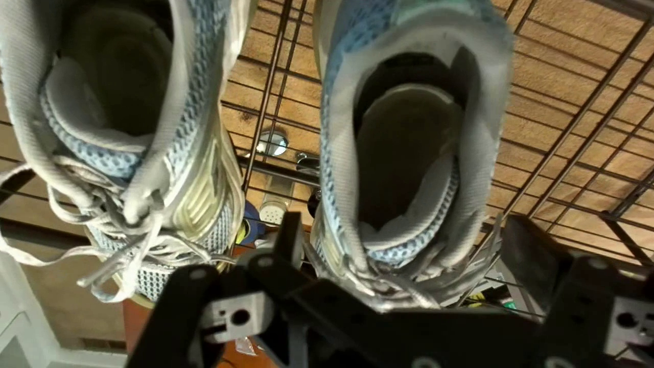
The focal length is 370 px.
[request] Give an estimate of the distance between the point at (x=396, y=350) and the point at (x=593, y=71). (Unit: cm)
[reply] I get 43.8 centimeters.
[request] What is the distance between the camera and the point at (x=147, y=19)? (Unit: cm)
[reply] About 16.4 centimeters.
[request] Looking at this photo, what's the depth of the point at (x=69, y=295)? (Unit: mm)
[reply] I'd estimate 2041 millimeters.
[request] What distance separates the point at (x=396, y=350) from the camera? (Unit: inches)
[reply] I'd estimate 2.8 inches.
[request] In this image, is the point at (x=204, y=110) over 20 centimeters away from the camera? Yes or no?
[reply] no
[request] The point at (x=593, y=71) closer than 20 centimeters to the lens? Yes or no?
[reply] no
